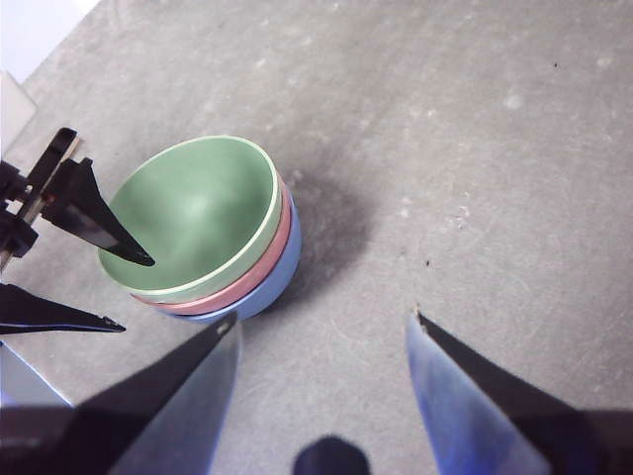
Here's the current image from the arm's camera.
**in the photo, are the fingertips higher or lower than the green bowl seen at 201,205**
lower

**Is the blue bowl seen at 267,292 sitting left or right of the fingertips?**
left

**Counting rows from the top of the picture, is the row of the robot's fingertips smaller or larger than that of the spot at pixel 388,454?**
smaller

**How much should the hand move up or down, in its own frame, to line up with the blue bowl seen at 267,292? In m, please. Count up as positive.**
-0.089

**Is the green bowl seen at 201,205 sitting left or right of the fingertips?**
left

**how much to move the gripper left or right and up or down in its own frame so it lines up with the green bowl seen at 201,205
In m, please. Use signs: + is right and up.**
(-0.114, -0.051)

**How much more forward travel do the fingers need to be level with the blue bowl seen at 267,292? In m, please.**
0.184

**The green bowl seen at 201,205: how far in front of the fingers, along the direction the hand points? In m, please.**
0.281

